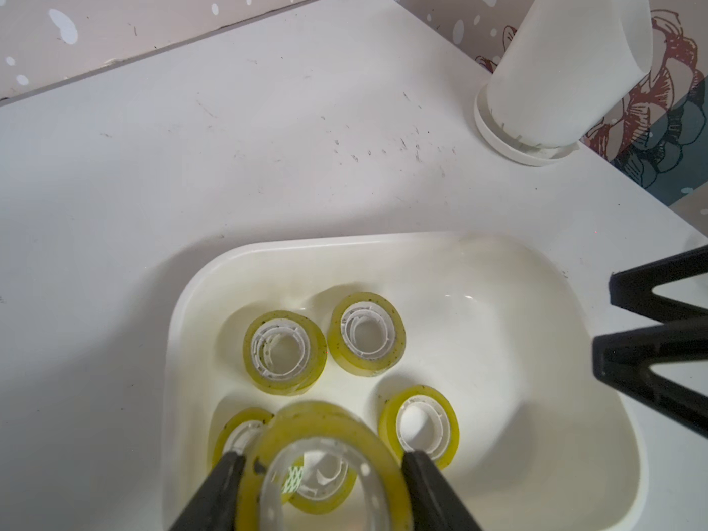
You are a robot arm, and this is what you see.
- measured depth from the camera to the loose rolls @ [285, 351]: 20.8 centimeters
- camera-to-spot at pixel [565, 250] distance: 34.4 centimeters
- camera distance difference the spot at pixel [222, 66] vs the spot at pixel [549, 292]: 12.0 centimeters
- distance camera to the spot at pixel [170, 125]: 30.7 centimeters
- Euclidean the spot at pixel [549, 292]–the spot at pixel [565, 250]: 12.8 centimeters
